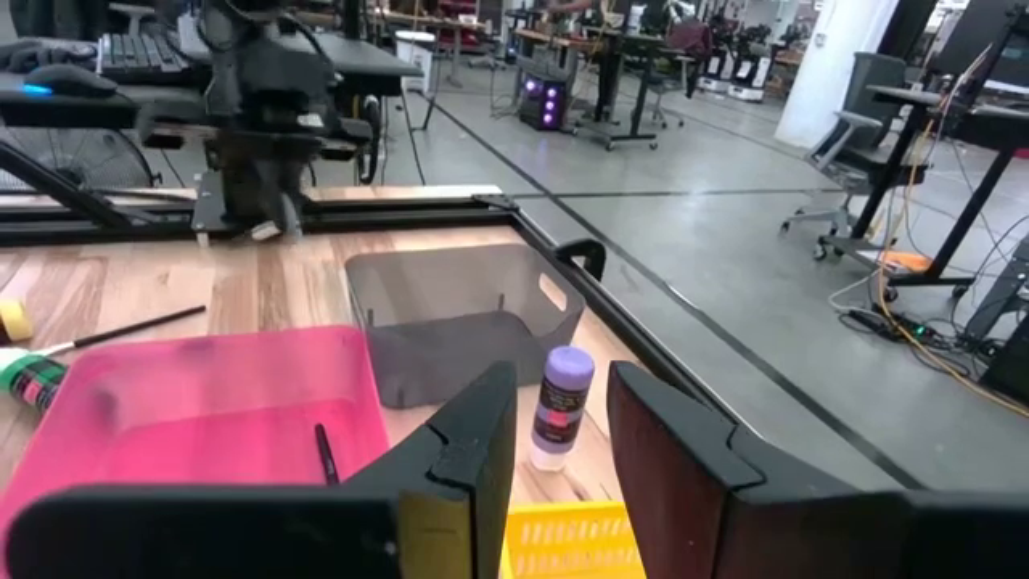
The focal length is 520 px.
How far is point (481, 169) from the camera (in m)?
3.864
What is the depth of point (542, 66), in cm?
512.5
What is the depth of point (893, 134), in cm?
331.2
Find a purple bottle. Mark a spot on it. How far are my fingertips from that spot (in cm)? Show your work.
Where the fingertips would meet: at (565, 380), depth ≈ 10.9 cm
Purple bottle: at (569, 362), depth ≈ 35.8 cm
Forward = object depth − fingertip depth = 35.8 − 10.9 = 24.9 cm
Right of the fingertips ≈ 2.7 cm
Down from the fingertips ≈ 3.0 cm
Straight-line distance = √(forward² + right² + down²) = √(24.9² + 2.7² + 3.0²) = 25.2 cm
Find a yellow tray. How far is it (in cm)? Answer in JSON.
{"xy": [569, 539], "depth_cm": 31.2}
